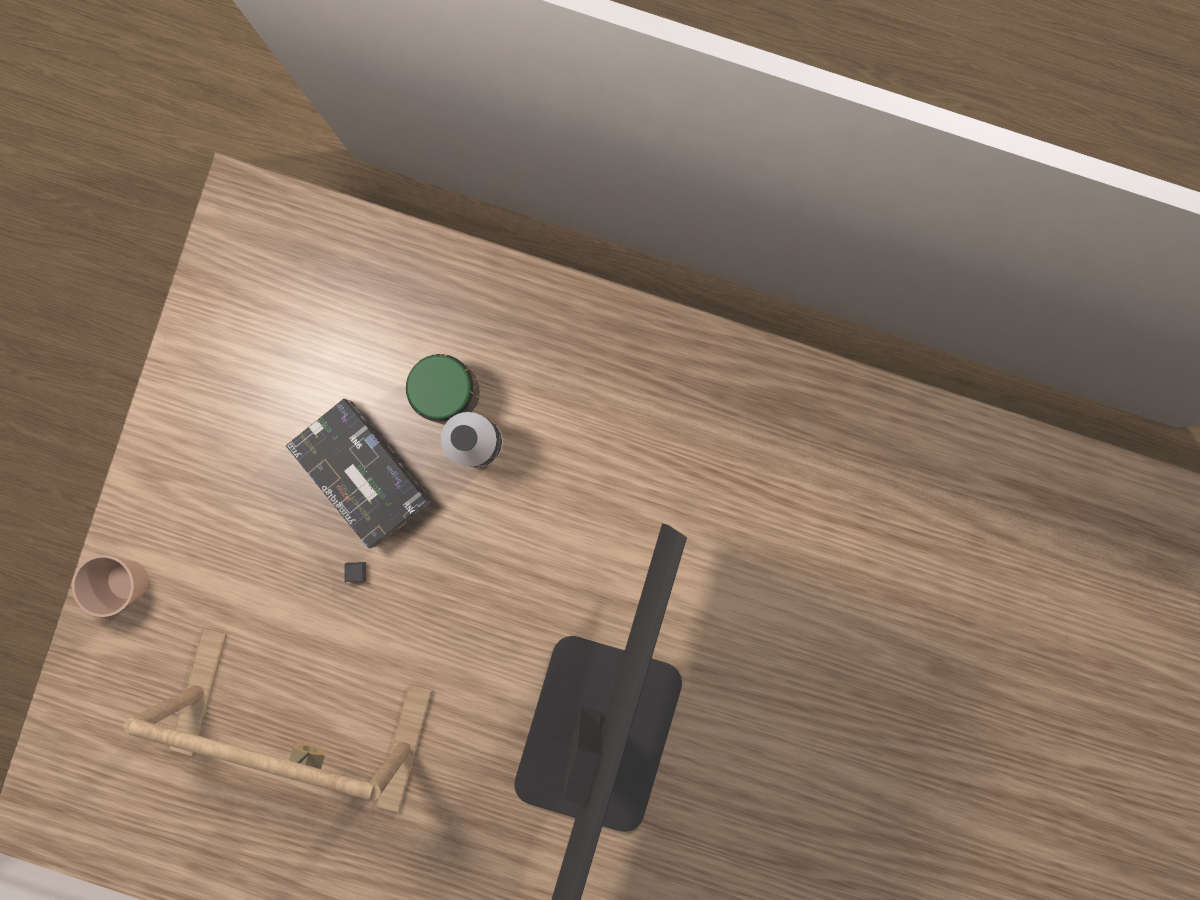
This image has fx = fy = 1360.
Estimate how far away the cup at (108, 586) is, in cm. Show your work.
True size ≈ 8.6 cm
Edges: (72, 586), (146, 586)
Apparent size = 146 - 72 = 74 px
Depth = focal length · true size / apparent size = 1360 · 8.6 / 74 = 158.1 cm
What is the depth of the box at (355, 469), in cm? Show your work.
True size ≈ 16.7 cm
Edges: (316, 420), (401, 525)
Apparent size = √((401 - 316)² + (525 - 420)²) = 135 px
Depth = focal length · true size / apparent size = 1360 · 16.7 / 135 = 168.2 cm
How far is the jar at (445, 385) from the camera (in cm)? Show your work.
True size ≈ 8.4 cm
Edges: (409, 402), (473, 373)
Apparent size = √((473 - 409)² + (402 - 373)²) = 70 px
Depth = focal length · true size / apparent size = 1360 · 8.4 / 70 = 163.2 cm
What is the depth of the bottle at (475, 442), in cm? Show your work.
True size ≈ 7.4 cm
Edges: (444, 427), (498, 454)
Apparent size = √((498 - 444)² + (454 - 427)²) = 60 px
Depth = focal length · true size / apparent size = 1360 · 7.4 / 60 = 167.7 cm
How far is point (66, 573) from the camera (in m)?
2.48
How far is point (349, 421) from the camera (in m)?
1.68
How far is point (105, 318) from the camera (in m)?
2.48
